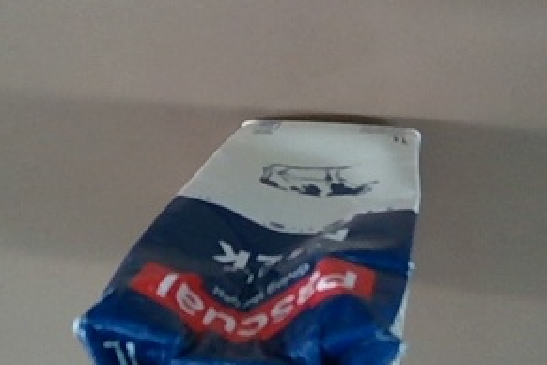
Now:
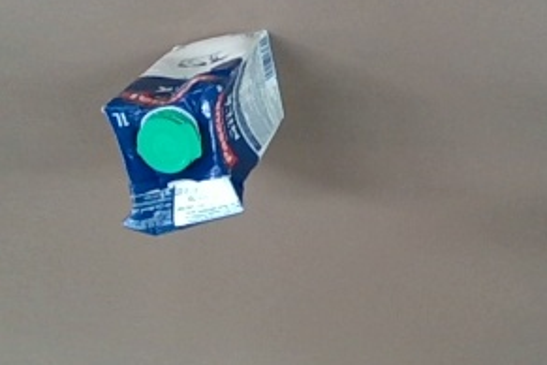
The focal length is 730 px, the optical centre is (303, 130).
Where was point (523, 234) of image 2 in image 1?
out of view
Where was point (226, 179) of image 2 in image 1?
out of view
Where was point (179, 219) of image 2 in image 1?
out of view
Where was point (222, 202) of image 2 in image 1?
out of view
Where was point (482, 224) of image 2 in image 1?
out of view
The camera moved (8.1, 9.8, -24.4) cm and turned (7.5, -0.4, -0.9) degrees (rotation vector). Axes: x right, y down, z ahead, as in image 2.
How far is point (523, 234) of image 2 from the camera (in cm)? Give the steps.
Match in image 1: out of view, so can't triangulate
Depth ≈ 57.7 cm
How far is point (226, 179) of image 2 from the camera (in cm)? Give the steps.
Match in image 1: out of view, so can't triangulate
Depth ≈ 37.8 cm
